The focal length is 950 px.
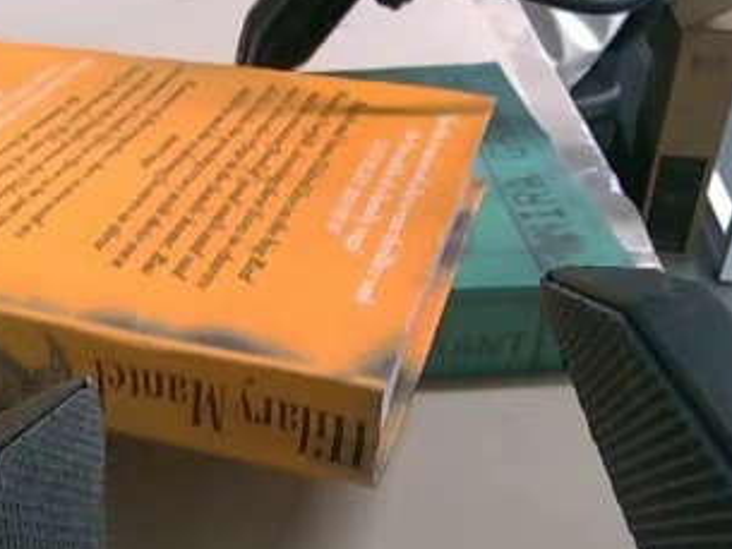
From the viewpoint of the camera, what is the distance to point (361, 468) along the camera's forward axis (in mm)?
187

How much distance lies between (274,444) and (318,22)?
21.7cm

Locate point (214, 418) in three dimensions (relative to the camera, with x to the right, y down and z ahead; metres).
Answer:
(-0.031, 0.030, 0.191)

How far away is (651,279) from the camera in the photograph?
92mm

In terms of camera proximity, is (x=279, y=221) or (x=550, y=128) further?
(x=550, y=128)

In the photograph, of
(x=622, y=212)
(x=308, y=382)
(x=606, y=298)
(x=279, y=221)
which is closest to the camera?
(x=606, y=298)

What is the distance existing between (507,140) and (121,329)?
20.1 cm

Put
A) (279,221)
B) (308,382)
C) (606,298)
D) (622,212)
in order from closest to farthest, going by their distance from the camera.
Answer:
(606,298)
(308,382)
(279,221)
(622,212)

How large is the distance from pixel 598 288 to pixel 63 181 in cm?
19.2

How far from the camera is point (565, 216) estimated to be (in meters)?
0.315

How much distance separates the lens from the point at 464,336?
0.291 metres

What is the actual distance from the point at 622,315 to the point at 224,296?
0.133 m

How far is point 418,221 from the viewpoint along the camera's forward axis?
243 mm

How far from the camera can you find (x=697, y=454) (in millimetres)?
71

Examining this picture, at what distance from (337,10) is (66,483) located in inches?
11.76

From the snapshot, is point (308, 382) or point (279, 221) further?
point (279, 221)

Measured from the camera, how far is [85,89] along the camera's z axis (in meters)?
0.309

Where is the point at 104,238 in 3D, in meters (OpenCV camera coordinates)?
(-0.064, -0.009, 0.227)

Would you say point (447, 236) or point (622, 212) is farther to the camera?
point (622, 212)

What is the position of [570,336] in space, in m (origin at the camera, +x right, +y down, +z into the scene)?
(0.020, 0.007, 0.100)

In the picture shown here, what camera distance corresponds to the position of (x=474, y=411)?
29.3cm

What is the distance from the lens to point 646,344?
0.079 meters
